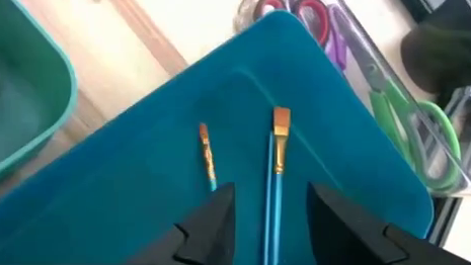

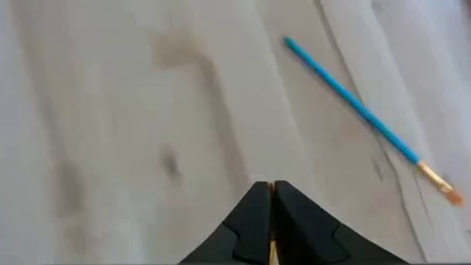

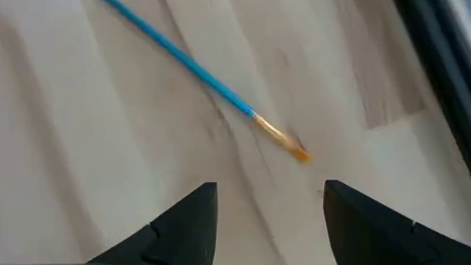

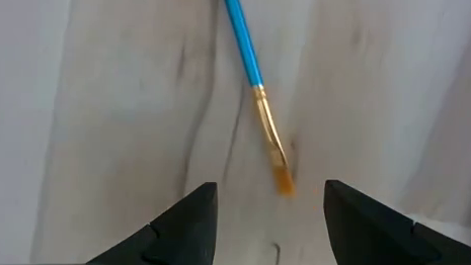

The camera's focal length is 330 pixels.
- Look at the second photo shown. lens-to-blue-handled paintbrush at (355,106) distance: 25 cm
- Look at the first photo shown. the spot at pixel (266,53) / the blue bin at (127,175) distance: 13 cm
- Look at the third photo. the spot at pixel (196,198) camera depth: 9 cm
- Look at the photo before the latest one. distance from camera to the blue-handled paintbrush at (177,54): 22 cm
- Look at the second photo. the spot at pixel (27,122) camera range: 24 cm
